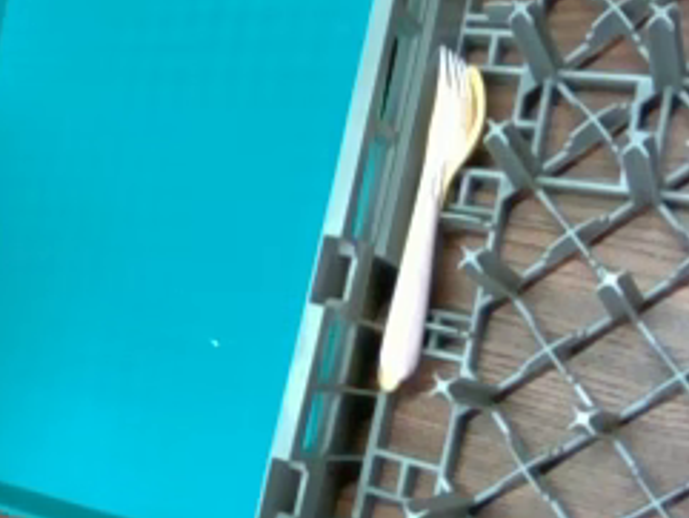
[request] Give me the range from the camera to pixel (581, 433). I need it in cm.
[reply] Maybe 43.1 cm.
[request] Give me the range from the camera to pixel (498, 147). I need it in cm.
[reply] Maybe 39.3 cm.
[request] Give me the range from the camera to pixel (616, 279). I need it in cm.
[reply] Maybe 36.2 cm.
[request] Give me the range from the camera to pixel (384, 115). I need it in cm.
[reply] Maybe 42.0 cm.
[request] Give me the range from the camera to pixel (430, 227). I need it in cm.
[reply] Maybe 44.2 cm.
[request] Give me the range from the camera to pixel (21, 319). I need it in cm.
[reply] Maybe 56.5 cm.
